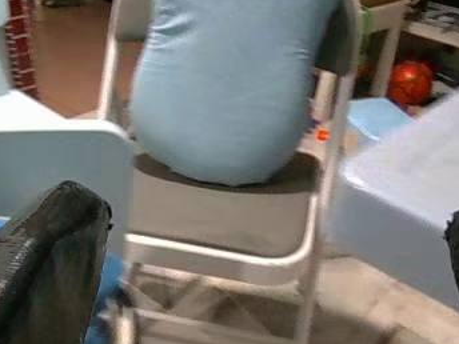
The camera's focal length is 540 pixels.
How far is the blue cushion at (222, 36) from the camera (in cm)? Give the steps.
Real size ≈ 28.6 cm
Opposite edges: (146, 35), (322, 39)
Apparent size = sqrt((322 - 146)^2 + (39 - 35)^2) = 176 px
Depth = focal length * real size / apparent size = 540 * 28.6 / 176 = 87.8 cm
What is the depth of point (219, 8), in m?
0.86
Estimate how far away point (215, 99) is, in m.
0.87
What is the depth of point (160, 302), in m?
1.22
